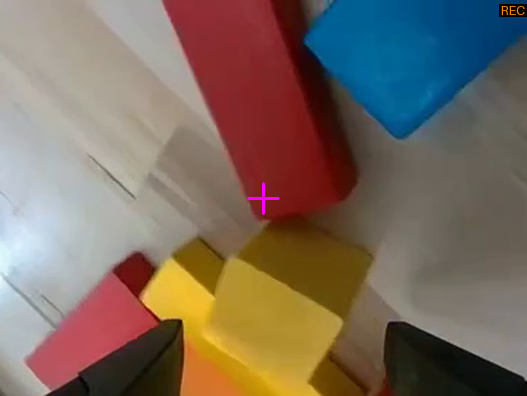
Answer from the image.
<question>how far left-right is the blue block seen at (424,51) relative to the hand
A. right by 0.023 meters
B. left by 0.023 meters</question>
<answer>A. right by 0.023 meters</answer>
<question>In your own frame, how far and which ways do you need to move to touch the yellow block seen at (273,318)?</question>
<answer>Left by 0.003 meters, up by 0.005 meters and forward by 0.001 meters.</answer>
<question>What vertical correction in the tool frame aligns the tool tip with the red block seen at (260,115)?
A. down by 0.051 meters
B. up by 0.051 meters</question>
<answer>B. up by 0.051 meters</answer>
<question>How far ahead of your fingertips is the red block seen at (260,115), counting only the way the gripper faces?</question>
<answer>0.011 meters.</answer>
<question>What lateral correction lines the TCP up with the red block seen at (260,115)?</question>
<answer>Left by 0.006 meters.</answer>
